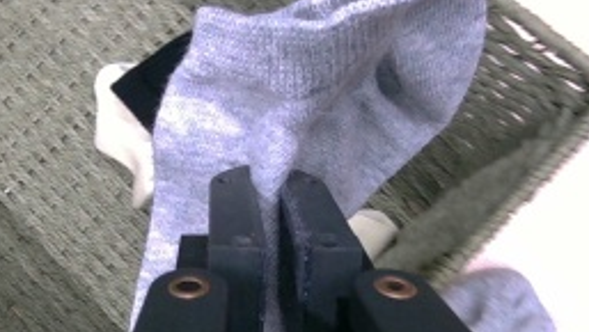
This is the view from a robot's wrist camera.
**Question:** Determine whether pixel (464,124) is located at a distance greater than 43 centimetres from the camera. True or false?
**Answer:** False

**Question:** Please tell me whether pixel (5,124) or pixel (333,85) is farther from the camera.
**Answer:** Pixel (5,124)

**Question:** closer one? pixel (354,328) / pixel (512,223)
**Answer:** Pixel (354,328)

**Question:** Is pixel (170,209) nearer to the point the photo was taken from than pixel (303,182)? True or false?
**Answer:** False

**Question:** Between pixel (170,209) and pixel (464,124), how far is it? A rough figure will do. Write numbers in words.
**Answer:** Nineteen centimetres

